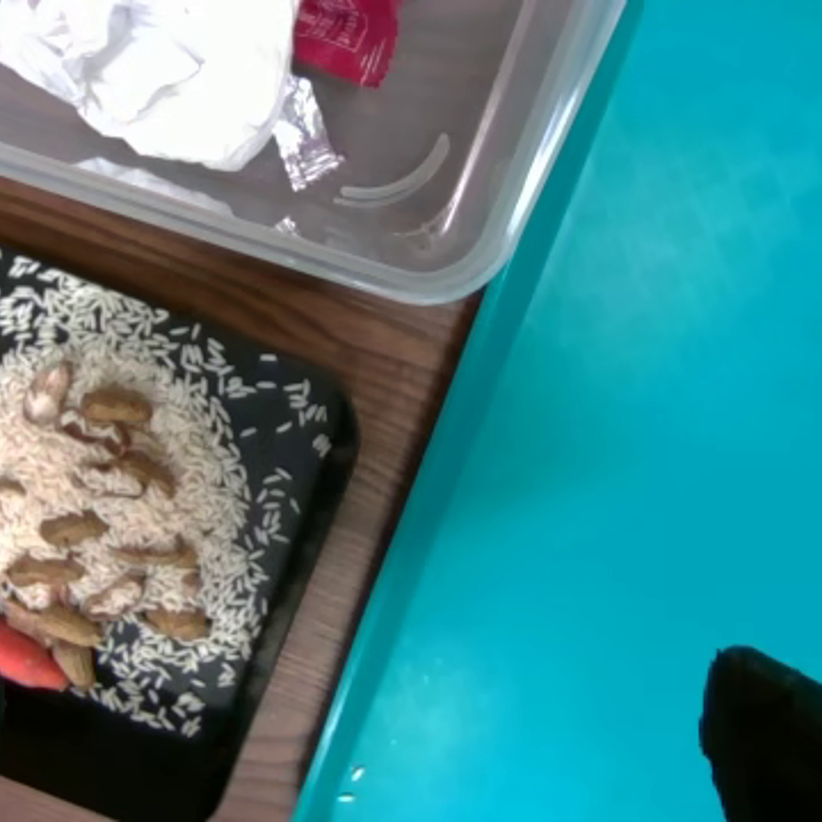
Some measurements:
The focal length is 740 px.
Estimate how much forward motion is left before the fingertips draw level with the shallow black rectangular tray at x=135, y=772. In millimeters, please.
Something like 130mm.
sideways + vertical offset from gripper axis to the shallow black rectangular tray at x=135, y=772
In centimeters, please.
It's 8.7cm to the left and 18.6cm down in the gripper's frame.
